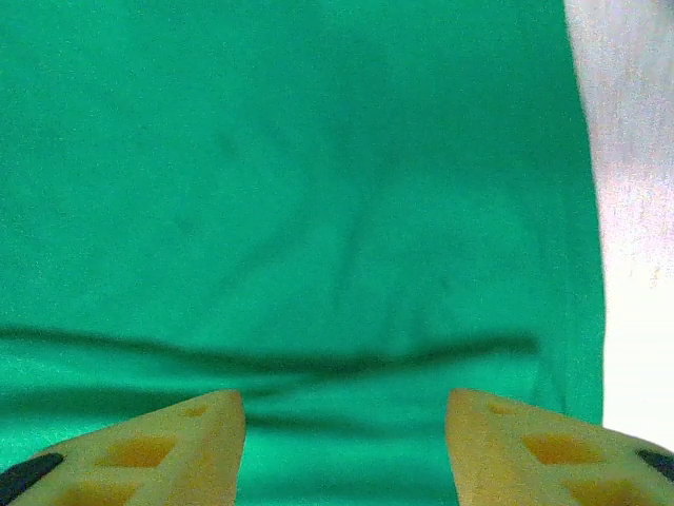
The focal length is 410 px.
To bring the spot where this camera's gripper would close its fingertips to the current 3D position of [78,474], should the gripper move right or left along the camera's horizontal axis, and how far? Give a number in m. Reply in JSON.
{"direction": "left", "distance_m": 0.039}

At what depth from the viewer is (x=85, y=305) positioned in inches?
10.49

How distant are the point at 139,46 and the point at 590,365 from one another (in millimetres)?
319

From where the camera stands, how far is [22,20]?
266 millimetres

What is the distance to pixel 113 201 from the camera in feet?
0.859

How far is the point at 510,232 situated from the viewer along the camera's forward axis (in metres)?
0.217

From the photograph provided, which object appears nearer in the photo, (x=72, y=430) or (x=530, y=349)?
(x=530, y=349)

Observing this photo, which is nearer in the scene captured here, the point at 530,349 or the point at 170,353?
the point at 530,349

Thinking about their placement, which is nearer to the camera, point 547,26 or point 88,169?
point 547,26

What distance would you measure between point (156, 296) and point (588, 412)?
0.255 m

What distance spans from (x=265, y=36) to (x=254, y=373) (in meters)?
0.198

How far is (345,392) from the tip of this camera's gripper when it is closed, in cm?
14.7

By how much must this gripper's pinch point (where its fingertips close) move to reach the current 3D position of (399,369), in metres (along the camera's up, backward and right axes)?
(-0.028, -0.136, 0.033)

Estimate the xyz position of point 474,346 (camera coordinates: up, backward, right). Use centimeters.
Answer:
(-4.8, -22.2, 7.3)

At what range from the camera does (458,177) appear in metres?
0.222

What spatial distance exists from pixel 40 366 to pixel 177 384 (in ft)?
0.339

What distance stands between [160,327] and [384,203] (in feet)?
0.516

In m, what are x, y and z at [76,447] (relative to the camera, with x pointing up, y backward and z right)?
(-0.031, -0.066, -0.042)

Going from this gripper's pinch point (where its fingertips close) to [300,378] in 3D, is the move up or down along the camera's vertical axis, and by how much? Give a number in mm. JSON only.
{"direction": "down", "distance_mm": 36}

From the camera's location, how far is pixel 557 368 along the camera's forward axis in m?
0.215

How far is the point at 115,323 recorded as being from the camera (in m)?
0.262

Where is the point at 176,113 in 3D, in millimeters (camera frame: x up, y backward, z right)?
(88, -251, -99)

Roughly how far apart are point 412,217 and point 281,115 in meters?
0.096

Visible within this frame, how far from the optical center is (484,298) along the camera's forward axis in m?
0.220

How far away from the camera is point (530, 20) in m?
0.212
